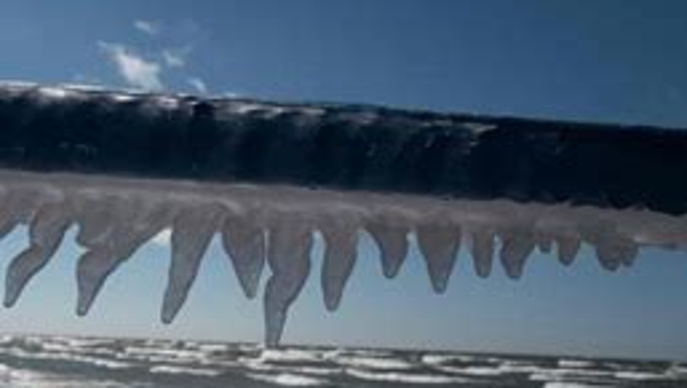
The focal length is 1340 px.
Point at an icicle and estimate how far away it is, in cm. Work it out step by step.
Position in the image: (284, 276)
Opposite edges: (271, 343), (295, 223)
Size in pixels = sqrt((295 - 271)^2 + (343 - 223)^2) = 122 px
Physical size ≈ 9.6 cm
Distance = focal length * physical size / size in pixels = 1340 * 9.6 / 122 = 105.4 cm
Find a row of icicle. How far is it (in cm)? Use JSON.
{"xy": [132, 234], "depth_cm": 104.7}
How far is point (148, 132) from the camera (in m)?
1.03
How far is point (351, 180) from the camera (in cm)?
103.2
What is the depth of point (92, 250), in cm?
104.9
